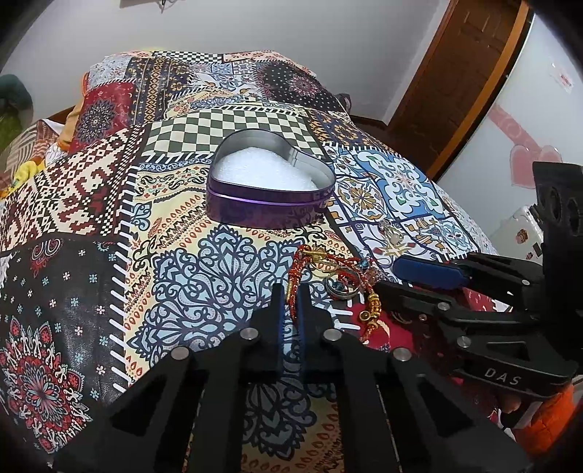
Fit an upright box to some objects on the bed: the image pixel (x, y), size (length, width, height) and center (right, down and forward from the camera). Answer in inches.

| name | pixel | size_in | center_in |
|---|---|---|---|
| purple heart-shaped tin | [227, 203] | [3.9, 3.7, 1.1] | [-0.7, -2.1, 7.1] |

